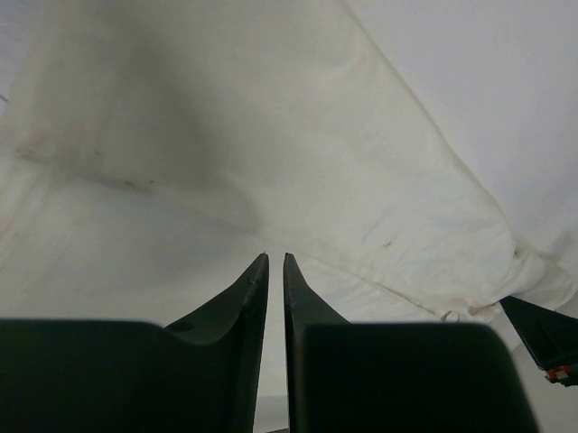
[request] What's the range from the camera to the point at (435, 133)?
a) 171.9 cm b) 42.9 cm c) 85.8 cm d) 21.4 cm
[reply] d
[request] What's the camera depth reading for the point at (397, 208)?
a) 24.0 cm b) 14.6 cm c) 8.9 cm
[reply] a
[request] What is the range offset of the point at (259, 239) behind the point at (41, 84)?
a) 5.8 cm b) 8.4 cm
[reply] b
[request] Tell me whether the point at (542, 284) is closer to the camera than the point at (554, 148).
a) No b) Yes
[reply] a
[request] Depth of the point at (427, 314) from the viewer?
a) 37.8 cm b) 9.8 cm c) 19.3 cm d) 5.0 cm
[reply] a
